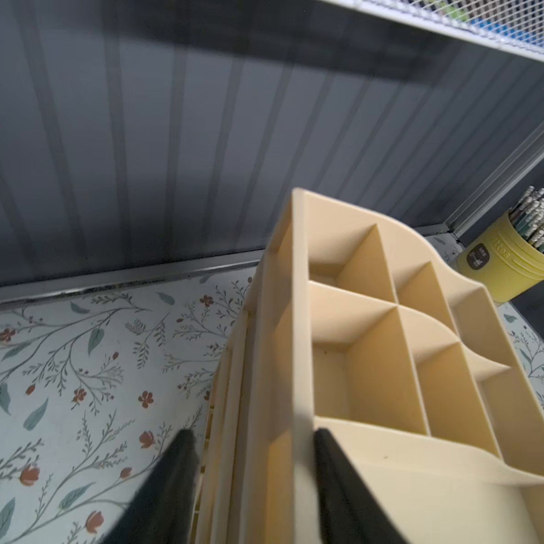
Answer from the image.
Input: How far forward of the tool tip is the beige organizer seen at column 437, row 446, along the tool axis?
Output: Still 0.9 inches.
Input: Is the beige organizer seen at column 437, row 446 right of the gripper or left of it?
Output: Right.
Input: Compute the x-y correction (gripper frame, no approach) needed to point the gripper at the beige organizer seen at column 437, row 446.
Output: Move 3.2 inches to the right and 1.4 inches down.
